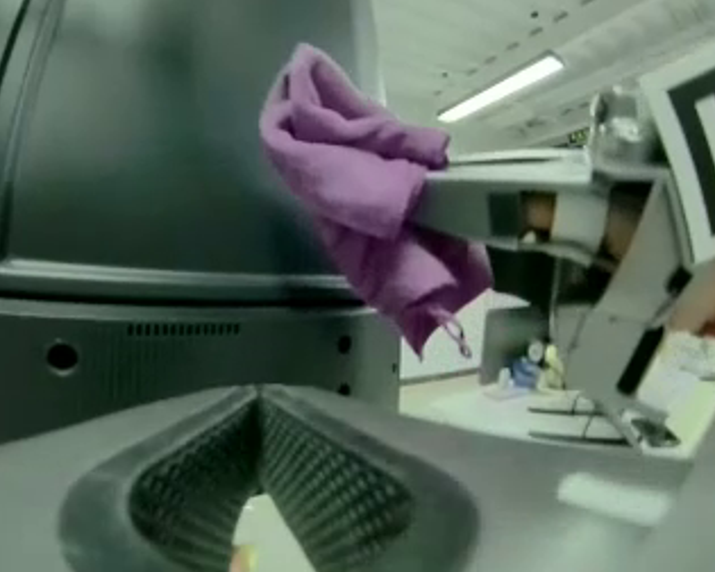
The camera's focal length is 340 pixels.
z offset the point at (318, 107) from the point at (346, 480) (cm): 6.8
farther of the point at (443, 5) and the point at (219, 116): point at (443, 5)
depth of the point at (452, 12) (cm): 204.8
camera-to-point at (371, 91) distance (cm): 27.1
